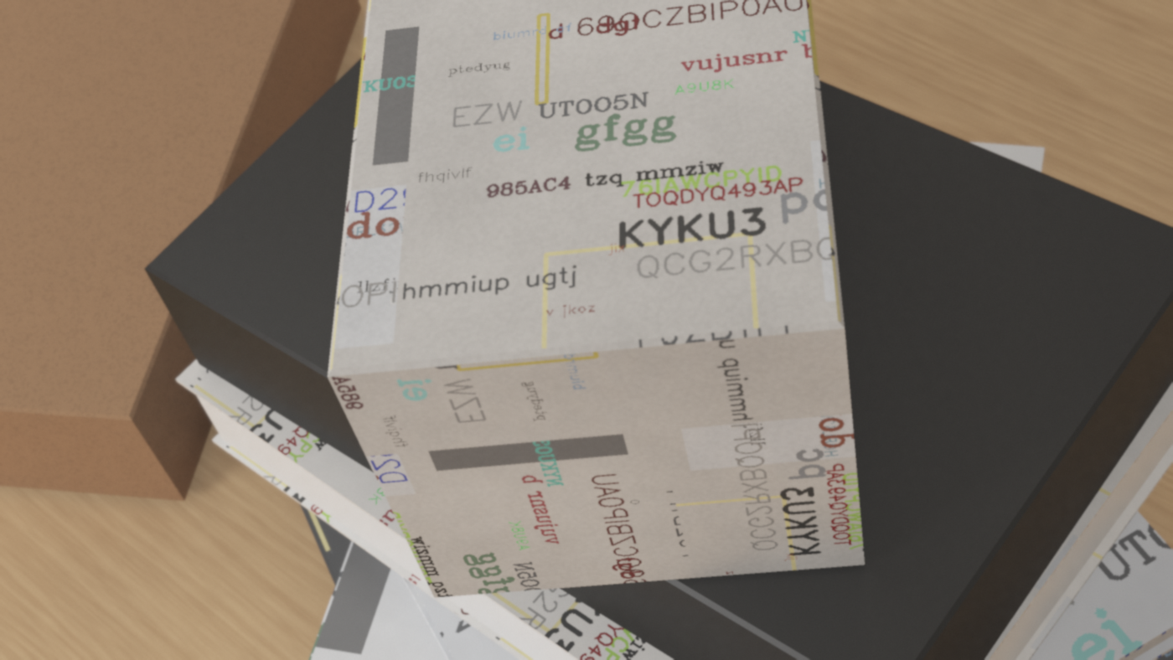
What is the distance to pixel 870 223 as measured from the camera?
1.135 feet

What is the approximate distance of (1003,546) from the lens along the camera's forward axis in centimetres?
30.3

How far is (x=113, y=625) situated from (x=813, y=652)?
233 mm

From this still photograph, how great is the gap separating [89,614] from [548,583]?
203 millimetres

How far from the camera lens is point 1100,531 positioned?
1.181ft

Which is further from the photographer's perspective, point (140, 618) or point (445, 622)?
point (140, 618)

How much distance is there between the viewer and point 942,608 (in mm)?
296

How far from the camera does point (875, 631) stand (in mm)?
296

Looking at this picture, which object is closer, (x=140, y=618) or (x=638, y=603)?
(x=638, y=603)

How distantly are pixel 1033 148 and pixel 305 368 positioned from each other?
19.5cm

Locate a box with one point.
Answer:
(596, 292)

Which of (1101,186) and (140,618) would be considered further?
(1101,186)

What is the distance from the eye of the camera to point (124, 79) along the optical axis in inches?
20.61

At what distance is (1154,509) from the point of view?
43.6cm

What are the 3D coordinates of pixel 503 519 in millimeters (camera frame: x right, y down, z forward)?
(-13, 30, 291)

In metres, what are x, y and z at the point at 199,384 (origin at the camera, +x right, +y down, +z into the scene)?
(-0.084, 0.012, 0.395)

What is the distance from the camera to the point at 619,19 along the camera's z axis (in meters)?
0.292

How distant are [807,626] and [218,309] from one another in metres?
0.136
